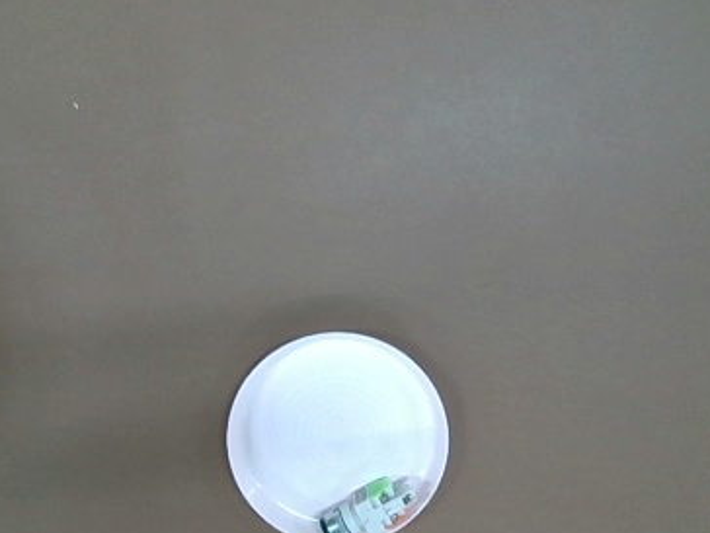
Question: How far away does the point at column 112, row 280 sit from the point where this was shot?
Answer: The camera is 24.7 inches from the point at column 112, row 280.

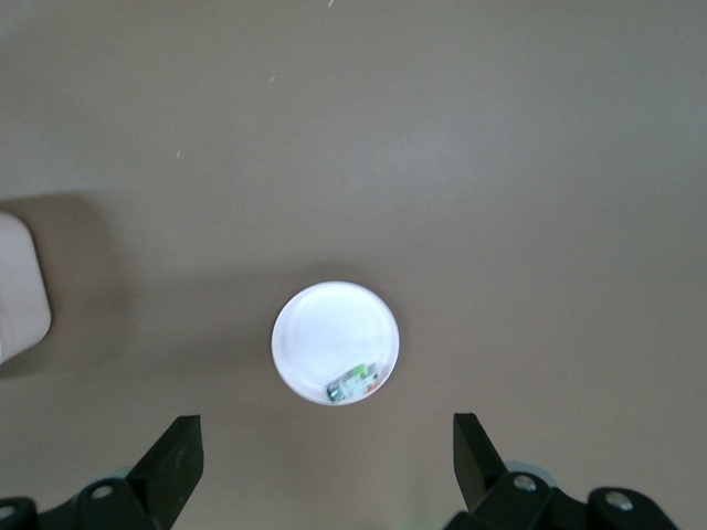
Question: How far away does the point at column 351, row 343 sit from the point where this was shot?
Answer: The camera is 25.1 inches from the point at column 351, row 343.

